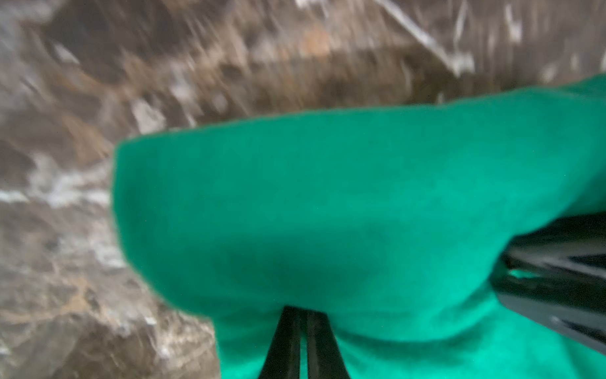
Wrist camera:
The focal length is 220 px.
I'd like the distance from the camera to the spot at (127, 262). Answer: It's roughly 3.4 in from the lens.
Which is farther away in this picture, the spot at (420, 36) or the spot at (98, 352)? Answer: The spot at (98, 352) lies farther out.
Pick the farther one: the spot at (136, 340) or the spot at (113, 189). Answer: The spot at (136, 340) is more distant.
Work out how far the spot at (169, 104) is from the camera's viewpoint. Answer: Estimated at 2.7 in.
